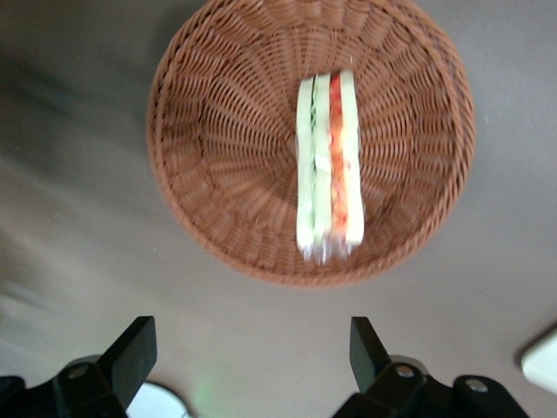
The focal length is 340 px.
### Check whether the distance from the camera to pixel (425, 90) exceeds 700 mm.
no

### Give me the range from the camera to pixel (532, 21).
approx. 282 mm

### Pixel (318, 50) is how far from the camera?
approx. 302 mm

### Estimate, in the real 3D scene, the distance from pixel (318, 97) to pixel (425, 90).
approx. 92 mm

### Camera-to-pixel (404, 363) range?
approx. 107 mm

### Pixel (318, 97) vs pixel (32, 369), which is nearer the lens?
pixel (318, 97)

